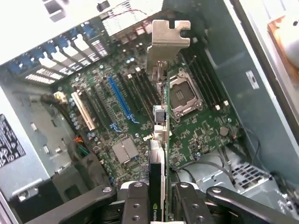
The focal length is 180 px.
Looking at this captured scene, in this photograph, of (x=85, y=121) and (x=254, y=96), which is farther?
(x=85, y=121)

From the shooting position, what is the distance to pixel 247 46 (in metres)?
0.250

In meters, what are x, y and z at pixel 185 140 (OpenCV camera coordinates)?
(0.080, 0.057, 0.402)

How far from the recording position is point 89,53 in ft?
1.094

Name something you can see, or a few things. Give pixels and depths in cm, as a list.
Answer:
- processor socket (185,95): 39.5 cm
- motherboard (205,130): 40.2 cm

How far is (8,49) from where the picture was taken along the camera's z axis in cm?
23.8

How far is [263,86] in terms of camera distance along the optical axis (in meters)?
0.271

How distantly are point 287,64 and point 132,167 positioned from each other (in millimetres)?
427

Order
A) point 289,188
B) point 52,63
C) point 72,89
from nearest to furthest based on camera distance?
1. point 52,63
2. point 289,188
3. point 72,89

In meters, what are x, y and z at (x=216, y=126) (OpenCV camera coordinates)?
(0.148, 0.028, 0.402)

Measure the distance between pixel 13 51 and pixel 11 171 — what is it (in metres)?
0.160

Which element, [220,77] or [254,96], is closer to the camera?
[254,96]

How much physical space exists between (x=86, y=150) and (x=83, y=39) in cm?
21.1

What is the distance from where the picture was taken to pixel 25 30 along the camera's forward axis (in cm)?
40.2

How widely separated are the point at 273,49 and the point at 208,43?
0.587ft

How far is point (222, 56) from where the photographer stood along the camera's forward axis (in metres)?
0.346

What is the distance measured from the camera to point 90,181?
11.77 inches

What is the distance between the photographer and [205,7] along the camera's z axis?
0.312 m
